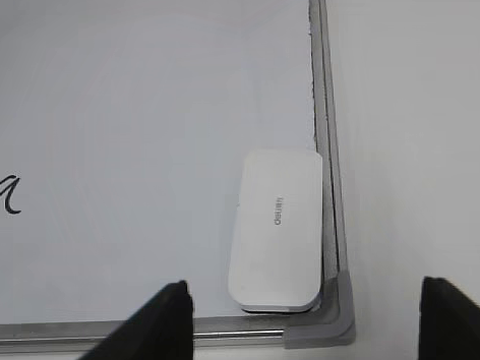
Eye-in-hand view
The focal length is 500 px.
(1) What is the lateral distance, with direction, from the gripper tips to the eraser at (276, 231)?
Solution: Left: 1.6 centimetres.
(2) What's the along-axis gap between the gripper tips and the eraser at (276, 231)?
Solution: 21.7 centimetres.
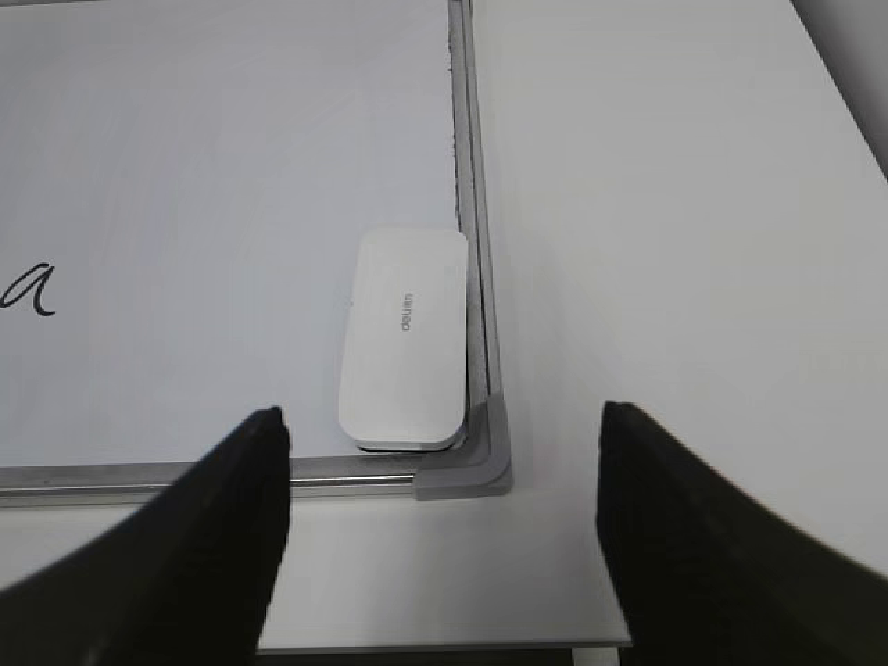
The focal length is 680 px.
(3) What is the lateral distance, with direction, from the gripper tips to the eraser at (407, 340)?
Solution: Left: 1.4 centimetres.
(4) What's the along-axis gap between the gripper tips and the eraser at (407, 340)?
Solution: 21.5 centimetres.
